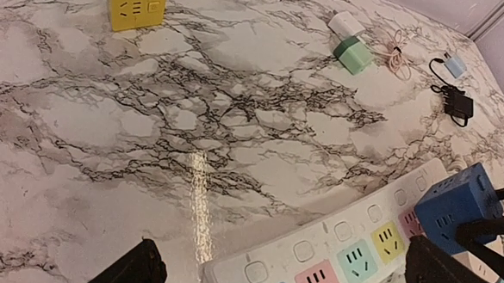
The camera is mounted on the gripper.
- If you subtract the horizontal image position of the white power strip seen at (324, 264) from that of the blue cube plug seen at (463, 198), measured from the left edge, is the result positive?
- Yes
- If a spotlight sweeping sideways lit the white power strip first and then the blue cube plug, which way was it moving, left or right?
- Right
